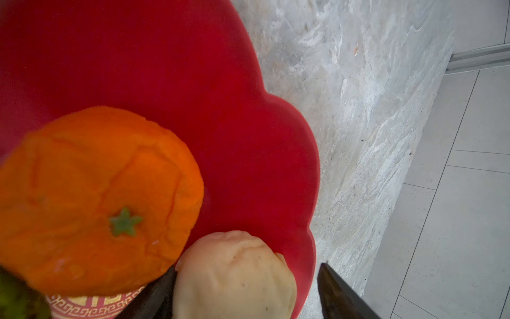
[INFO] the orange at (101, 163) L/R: left
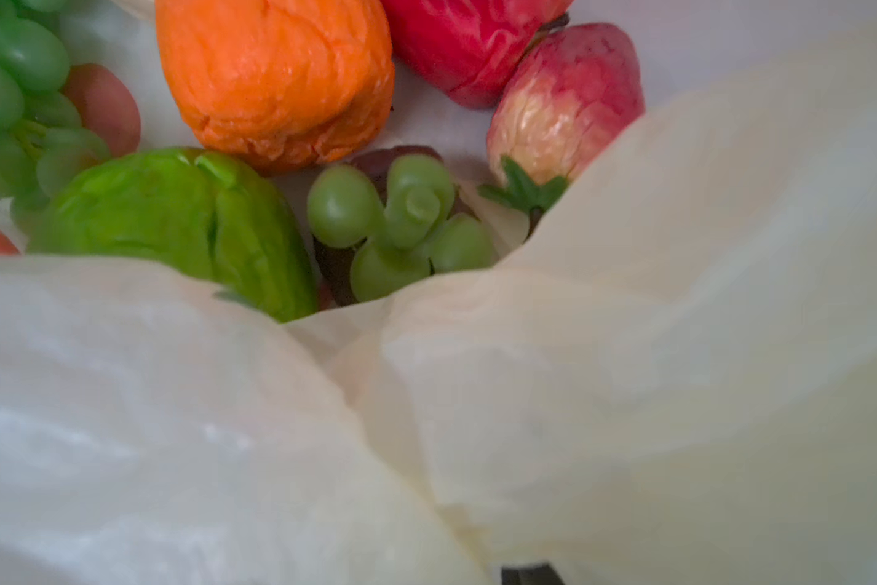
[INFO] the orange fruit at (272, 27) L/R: left
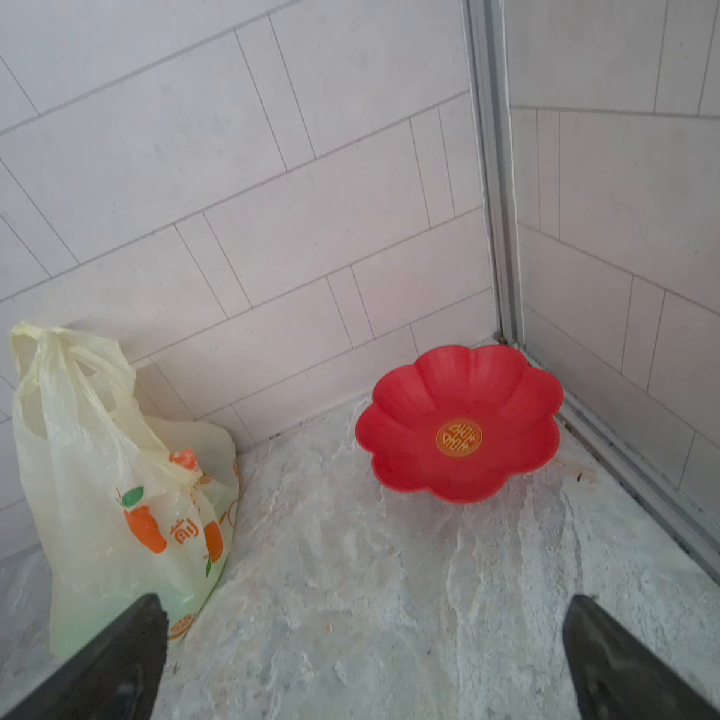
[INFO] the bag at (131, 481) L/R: left
